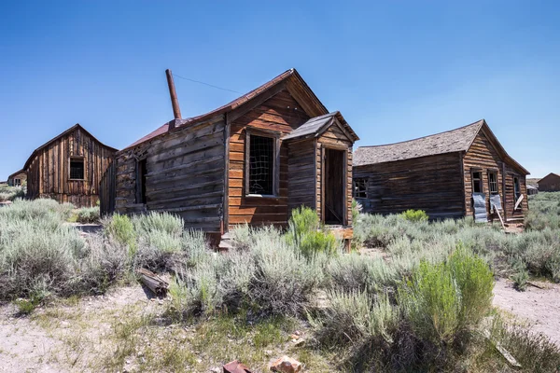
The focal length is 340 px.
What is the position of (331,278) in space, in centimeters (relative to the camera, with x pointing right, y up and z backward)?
(71, -127, -466)

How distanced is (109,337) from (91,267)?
5.11 feet

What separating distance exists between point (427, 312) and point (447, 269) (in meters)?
0.64

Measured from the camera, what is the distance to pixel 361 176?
68.5 feet

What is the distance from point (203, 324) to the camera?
12.1 feet

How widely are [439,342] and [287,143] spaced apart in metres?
6.60

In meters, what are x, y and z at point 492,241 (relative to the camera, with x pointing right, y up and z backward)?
(5.41, -1.41, -8.61)

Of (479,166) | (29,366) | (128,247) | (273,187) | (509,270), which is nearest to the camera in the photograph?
(29,366)

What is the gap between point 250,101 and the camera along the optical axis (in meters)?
8.18

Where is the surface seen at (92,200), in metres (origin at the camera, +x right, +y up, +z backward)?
(-11.10, -0.86, -20.05)

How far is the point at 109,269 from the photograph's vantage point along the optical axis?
4.71 metres

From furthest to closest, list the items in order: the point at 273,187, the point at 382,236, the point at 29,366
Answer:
the point at 382,236 > the point at 273,187 > the point at 29,366

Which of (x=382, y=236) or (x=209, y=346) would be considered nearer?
(x=209, y=346)

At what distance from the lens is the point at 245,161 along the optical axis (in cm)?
805

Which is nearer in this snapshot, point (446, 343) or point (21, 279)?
point (446, 343)

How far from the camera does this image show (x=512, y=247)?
777 cm

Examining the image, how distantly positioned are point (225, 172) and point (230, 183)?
0.26 m

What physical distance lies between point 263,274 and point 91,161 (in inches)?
763

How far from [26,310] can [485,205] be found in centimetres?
1926

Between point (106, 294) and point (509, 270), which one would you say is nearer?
point (106, 294)

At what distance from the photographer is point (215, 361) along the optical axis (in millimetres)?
3076

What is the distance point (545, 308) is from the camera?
16.3ft

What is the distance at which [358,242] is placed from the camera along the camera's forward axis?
10117mm
